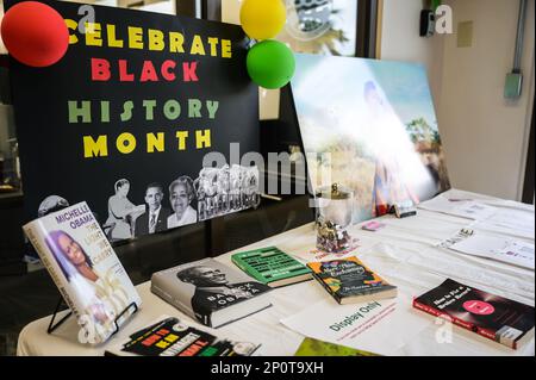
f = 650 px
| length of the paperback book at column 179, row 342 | 23.5 centimetres |
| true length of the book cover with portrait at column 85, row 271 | 21.6 centimetres |
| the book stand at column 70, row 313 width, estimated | 14.3 centimetres |
